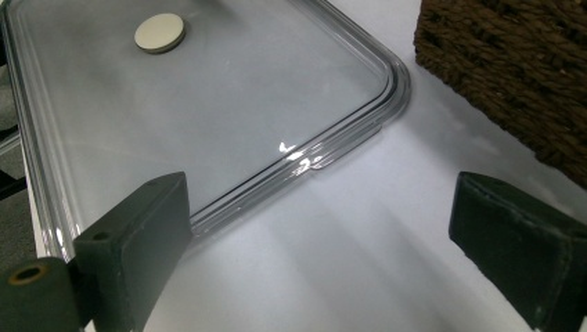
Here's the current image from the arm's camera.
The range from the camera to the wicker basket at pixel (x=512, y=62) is 122 mm.
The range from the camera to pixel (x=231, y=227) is 139 mm.
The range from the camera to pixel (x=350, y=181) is 141 mm.
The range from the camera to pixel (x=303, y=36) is 190 mm.
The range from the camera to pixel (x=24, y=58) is 224 mm.
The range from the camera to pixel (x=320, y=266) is 126 mm.
